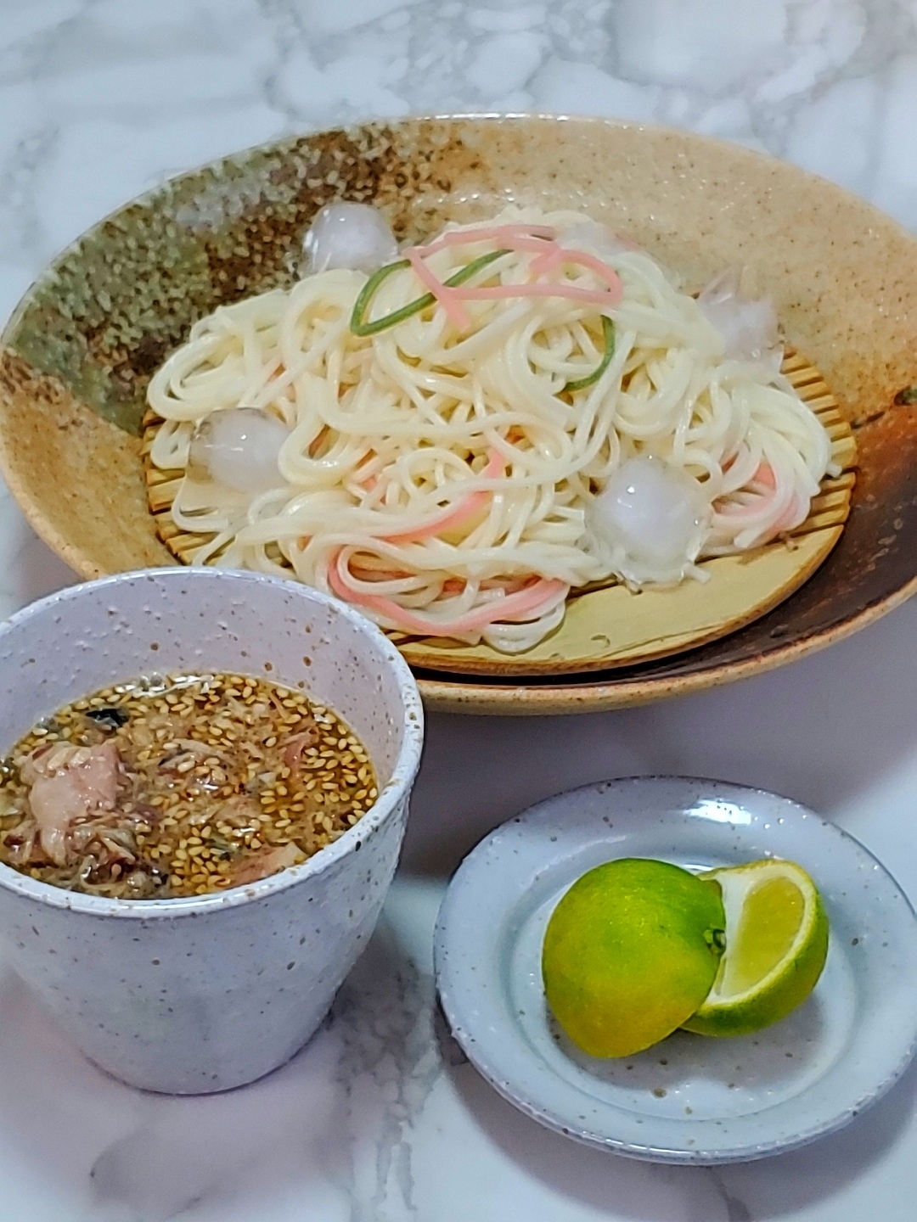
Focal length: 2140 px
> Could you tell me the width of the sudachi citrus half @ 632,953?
4.0 cm
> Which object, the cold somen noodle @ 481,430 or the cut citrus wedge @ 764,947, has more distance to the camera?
The cold somen noodle
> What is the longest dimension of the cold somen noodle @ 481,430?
16.5 cm
